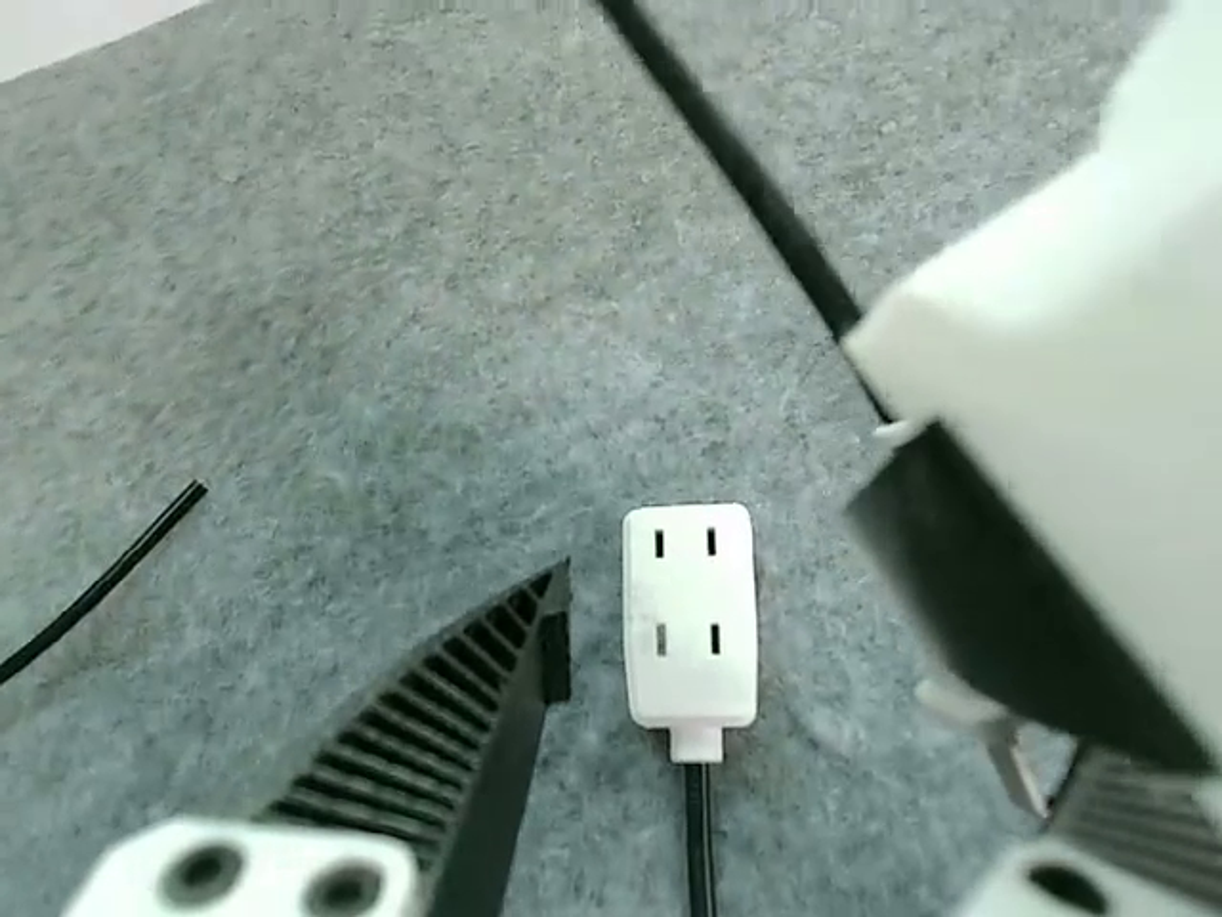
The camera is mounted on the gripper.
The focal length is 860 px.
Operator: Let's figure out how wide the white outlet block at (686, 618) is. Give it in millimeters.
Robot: Around 29 mm
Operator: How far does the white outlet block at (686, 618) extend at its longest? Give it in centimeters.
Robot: Around 5.6 cm
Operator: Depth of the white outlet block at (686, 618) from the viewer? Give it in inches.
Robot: Around 7.5 in
